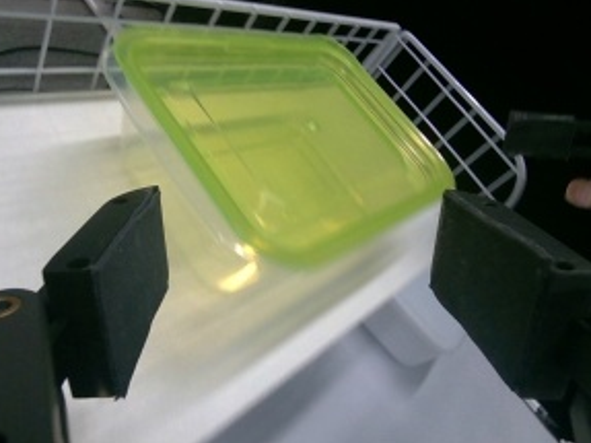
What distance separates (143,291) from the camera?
9.3 centimetres

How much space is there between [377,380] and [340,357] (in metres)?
0.048

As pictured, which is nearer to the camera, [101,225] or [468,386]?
[101,225]

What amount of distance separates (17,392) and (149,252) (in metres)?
0.046

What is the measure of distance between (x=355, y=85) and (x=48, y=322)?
0.736 feet

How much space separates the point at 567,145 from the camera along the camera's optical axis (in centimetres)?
25.0

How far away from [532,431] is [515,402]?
3.5 centimetres

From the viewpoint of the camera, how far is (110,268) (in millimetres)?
76

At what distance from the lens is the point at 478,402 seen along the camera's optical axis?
0.528m

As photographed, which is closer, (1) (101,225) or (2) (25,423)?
(2) (25,423)

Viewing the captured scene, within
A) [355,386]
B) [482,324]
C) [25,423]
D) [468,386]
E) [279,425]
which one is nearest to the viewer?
[25,423]

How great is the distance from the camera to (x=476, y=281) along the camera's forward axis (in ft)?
0.320

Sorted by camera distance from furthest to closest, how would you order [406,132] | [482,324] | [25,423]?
[406,132], [482,324], [25,423]

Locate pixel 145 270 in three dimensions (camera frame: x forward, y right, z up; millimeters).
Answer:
(94, -32, -11)

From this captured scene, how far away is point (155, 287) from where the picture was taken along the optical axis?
0.335 feet

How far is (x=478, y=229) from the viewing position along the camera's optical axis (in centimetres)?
9.6

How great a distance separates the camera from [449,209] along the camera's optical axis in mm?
108

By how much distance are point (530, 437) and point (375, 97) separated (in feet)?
1.629

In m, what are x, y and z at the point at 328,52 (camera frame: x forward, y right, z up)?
(0.261, 0.019, 0.097)

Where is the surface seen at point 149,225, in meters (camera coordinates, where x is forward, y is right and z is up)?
(0.097, -0.032, -0.001)

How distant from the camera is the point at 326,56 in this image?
261 millimetres

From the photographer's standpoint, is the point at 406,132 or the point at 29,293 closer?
the point at 29,293
